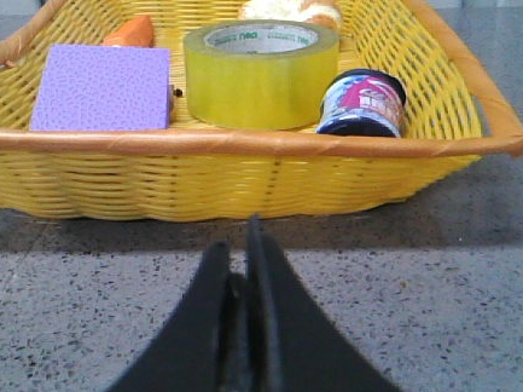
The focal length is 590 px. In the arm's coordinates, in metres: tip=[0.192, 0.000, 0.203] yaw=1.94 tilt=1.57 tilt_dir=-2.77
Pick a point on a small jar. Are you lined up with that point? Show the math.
Small jar: at (361, 103)
Going straight down, the gripper lands: below the image
Offset right in the image ≈ 0.061 m
Offset up in the image ≈ 0.195 m
Image right, in the arm's axes = (cos(yaw), sin(yaw)) = (cos(1.94), sin(1.94)) = (-0.361, 0.933)
Image up, in the arm's axes = (-sin(yaw), cos(yaw)) = (-0.933, -0.361)
Move = offset right × image right + offset up × image up = 0.061 × (-0.361, 0.933) + 0.195 × (-0.933, -0.361) = (-0.204, -0.013) m
Goal = tip + move = (0.192, 0.000) + (-0.204, -0.013) = (-0.012, -0.013) m
Length of the move = √((-0.204)² + (-0.013)²) = 0.204 m
Lined up (within 0.02 m)? 0.204 ≥ 0.02, so no
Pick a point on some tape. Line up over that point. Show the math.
Tape: at (261, 74)
Going straight down, the gripper lands: below the image
Offset right in the image ≈ 0.011 m
Offset up in the image ≈ 0.265 m
Image right, in the arm's axes = (cos(yaw), sin(yaw)) = (cos(1.94), sin(1.94)) = (-0.361, 0.933)
Image up, in the arm's axes = (-sin(yaw), cos(yaw)) = (-0.933, -0.361)
Move = offset right × image right + offset up × image up = 0.011 × (-0.361, 0.933) + 0.265 × (-0.933, -0.361) = (-0.251, -0.085) m
Goal = tip + move = (0.192, 0.000) + (-0.251, -0.085) = (-0.059, -0.085) m
Length of the move = √((-0.251)² + (-0.085)²) = 0.265 m
Lined up to begin with (within 0.02 m)? 0.265 ≥ 0.02, so no
